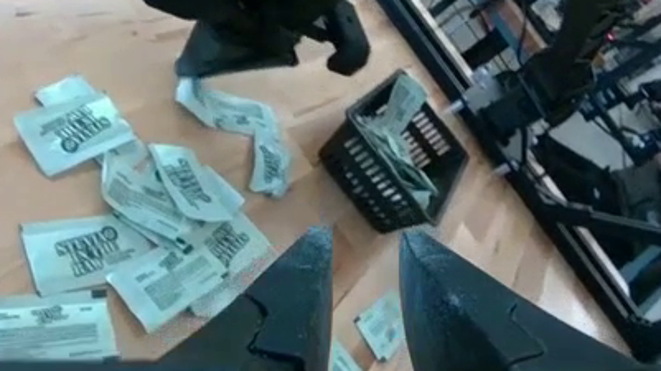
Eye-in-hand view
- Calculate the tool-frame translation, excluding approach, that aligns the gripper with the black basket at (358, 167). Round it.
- Aligning the claw with the black basket at (358, 167) in the end effector's frame takes 0.02 meters to the right and 0.09 meters down.
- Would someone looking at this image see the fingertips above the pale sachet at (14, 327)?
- Yes.
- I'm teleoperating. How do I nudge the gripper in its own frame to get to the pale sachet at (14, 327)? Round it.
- The gripper-frame move from the fingertips to the pale sachet at (14, 327) is 0.14 meters to the left, 0.08 meters down and 0.09 meters forward.
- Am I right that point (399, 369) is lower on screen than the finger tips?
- Yes.
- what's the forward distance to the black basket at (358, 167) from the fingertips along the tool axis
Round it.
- The forward distance from the fingertips along the gripper's axis to the black basket at (358, 167) is 0.31 meters.
